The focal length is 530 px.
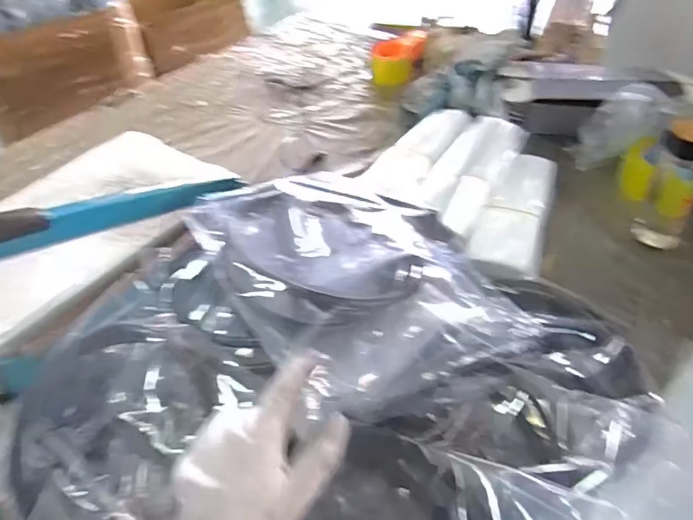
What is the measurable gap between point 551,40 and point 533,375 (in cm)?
166.6

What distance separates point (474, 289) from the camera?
63.3cm

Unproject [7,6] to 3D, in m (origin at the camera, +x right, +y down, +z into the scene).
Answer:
(-1.067, -0.800, 1.630)

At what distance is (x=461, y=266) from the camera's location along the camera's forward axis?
64.8cm

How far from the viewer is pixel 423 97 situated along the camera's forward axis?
104.5 centimetres

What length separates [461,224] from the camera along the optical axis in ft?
2.434

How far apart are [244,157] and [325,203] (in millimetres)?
412

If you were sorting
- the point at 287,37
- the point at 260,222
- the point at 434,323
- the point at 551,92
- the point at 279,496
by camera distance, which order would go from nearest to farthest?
the point at 279,496 < the point at 434,323 < the point at 260,222 < the point at 551,92 < the point at 287,37

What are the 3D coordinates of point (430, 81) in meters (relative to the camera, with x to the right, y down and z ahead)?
(0.169, -0.361, 1.042)

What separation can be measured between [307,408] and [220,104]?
3.018ft

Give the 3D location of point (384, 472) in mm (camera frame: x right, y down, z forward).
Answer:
(35, 198, 503)

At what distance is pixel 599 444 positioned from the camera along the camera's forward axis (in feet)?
1.596

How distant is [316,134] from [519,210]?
1.586ft

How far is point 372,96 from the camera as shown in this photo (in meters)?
1.162

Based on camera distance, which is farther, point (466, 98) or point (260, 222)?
point (466, 98)

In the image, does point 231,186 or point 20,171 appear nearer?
point 231,186

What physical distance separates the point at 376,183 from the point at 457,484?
49.3 cm

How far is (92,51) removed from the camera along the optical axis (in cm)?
189.4

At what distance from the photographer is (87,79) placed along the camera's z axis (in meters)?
1.923

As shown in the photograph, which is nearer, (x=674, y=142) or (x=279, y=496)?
(x=279, y=496)

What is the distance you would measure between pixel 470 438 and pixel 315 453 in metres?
0.237

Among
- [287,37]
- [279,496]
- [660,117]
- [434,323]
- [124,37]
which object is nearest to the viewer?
[279,496]

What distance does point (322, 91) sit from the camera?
1.215 meters
